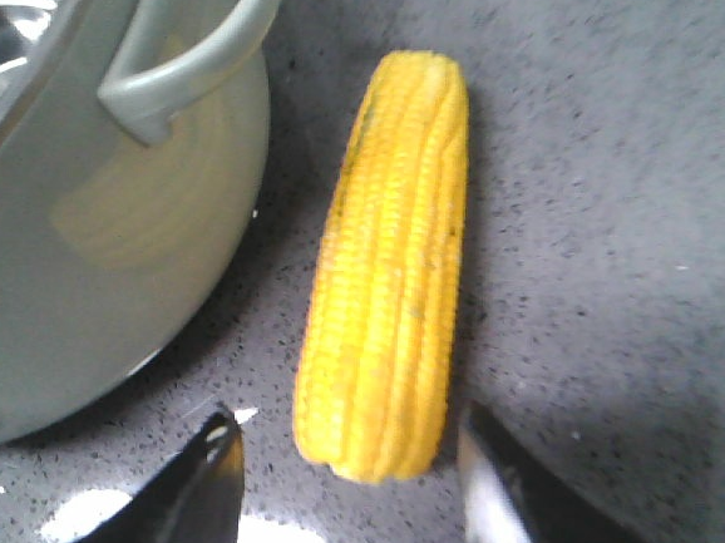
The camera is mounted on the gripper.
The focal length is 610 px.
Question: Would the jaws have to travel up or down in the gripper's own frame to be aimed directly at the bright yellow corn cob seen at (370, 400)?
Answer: down

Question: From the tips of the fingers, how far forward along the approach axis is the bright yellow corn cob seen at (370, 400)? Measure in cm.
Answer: 6.1 centimetres

